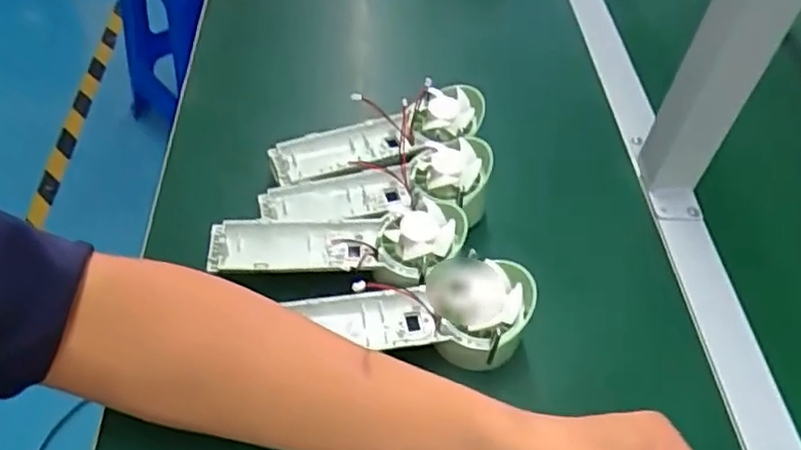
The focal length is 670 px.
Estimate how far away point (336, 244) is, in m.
0.453
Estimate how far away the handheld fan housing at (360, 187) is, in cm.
51.3
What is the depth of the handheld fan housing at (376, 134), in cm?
54.4
